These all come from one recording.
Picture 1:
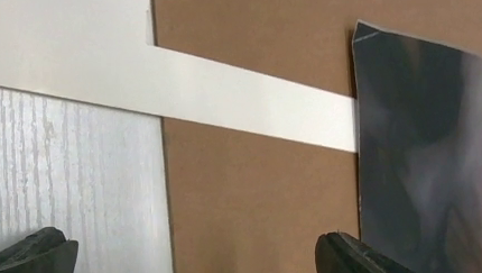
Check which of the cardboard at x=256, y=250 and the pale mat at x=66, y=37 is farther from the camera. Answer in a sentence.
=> My answer is the cardboard.
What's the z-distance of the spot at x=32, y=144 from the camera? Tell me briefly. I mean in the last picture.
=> 14.8cm from the camera.
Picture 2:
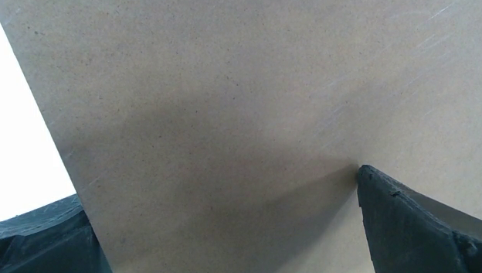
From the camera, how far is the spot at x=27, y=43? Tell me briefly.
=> 8.5cm, roughly.
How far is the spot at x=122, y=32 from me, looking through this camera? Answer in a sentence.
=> I'd estimate 9.5cm.
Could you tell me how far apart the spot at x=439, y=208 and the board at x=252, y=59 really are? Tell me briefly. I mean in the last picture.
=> Somewhere around 7.3cm.
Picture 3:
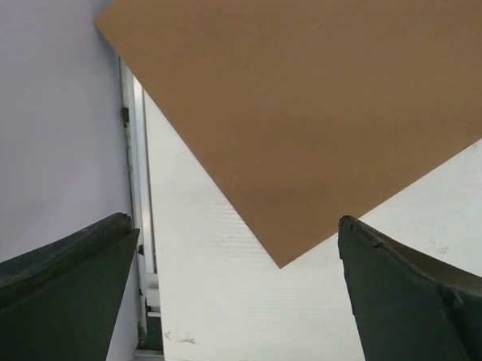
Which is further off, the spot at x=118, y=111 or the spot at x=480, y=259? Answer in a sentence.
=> The spot at x=118, y=111 is more distant.
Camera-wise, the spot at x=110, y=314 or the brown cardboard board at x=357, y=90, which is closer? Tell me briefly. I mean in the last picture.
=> Should be the spot at x=110, y=314.
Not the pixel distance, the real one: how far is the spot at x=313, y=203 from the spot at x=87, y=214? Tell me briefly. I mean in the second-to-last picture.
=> Roughly 8.4cm in a straight line.
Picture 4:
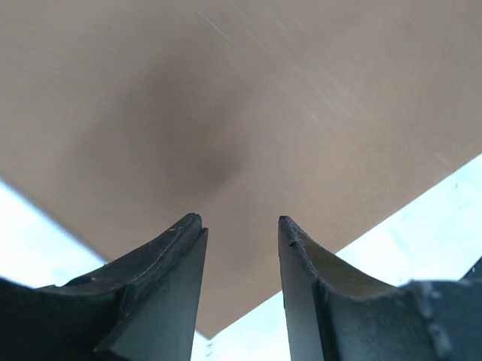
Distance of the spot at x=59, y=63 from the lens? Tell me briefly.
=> 16.9cm, roughly.
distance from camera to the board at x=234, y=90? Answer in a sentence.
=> It's roughly 19.3cm from the lens.
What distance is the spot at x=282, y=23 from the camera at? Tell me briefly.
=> Close to 18.8cm.
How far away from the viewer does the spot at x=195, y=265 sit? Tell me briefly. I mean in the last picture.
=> About 12.6cm.
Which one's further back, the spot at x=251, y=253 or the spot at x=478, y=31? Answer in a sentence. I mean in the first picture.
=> The spot at x=478, y=31 sits farther back.
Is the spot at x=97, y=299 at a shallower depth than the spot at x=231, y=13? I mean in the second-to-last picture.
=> yes
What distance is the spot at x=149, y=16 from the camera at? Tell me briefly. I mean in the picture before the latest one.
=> About 32.7cm from the camera.
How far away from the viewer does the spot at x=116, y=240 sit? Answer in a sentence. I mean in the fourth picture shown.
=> I'd estimate 20.1cm.
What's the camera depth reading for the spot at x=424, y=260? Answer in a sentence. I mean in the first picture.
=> The depth is 24.4cm.
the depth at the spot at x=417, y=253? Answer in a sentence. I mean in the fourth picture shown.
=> The depth is 32.2cm.
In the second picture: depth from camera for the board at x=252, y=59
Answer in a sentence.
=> I'd say 11.3cm.
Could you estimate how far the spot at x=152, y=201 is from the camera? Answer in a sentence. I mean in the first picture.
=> The spot at x=152, y=201 sits about 16.8cm away.
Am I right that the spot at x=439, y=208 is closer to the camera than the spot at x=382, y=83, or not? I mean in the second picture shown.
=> yes
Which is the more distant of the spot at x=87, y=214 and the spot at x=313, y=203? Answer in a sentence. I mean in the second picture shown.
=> The spot at x=313, y=203 is the more distant one.
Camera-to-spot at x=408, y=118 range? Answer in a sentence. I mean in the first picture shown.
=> It's 25.5cm away.
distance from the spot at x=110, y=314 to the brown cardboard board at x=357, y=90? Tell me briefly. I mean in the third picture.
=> About 27.7cm, straight-line.
